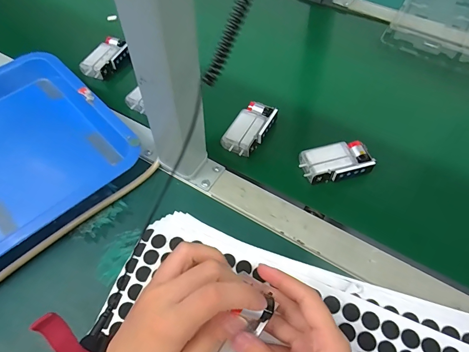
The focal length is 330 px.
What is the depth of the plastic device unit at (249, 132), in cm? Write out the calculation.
Opposite edges: (266, 105), (232, 152)
Actual size ~ 7.4 cm
Size in the image = sqrt((266 - 232)**2 + (152 - 105)**2) = 58 px
Distance from the camera = focal length * actual size / size in the image = 330 * 7.4 / 58 = 42.1 cm
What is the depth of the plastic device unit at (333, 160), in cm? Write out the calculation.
Opposite edges: (303, 175), (374, 158)
Actual size ~ 8.6 cm
Size in the image = sqrt((374 - 303)**2 + (175 - 158)**2) = 73 px
Distance from the camera = focal length * actual size / size in the image = 330 * 8.6 / 73 = 38.9 cm
